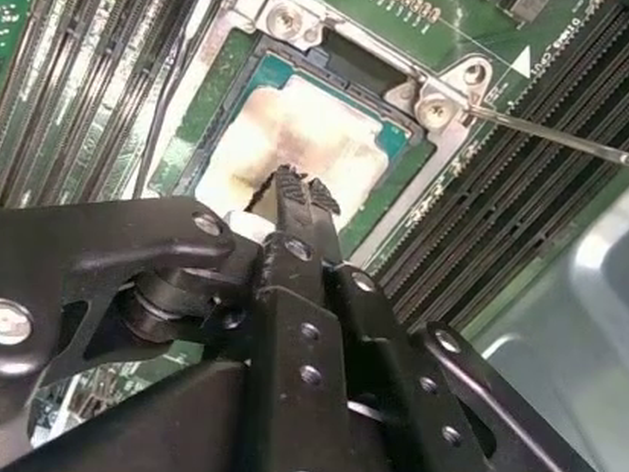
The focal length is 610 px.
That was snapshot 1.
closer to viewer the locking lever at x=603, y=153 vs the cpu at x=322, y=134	the locking lever
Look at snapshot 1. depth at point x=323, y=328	96 mm
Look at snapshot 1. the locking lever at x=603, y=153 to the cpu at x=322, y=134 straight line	67 mm
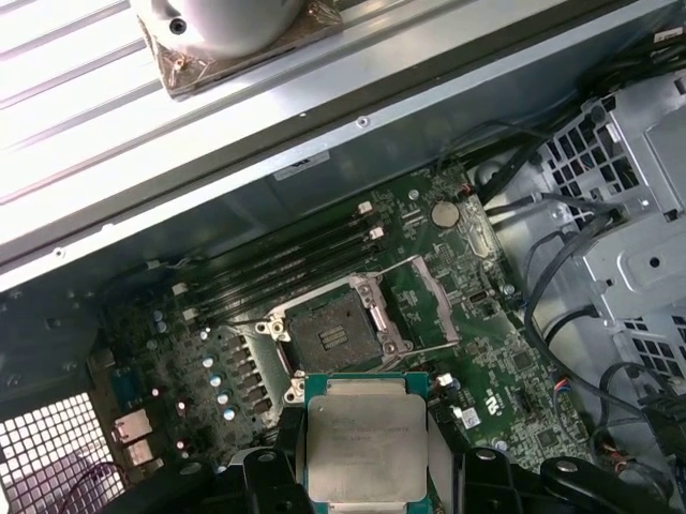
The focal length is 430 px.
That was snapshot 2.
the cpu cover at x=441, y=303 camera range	318 mm
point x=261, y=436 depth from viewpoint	310 mm
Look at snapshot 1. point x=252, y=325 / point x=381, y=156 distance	84 mm
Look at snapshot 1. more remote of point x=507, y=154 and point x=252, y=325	point x=507, y=154
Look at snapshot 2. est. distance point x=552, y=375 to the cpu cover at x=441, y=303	98 mm
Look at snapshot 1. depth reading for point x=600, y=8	158 mm
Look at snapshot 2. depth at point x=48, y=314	236 mm
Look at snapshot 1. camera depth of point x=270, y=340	85 mm
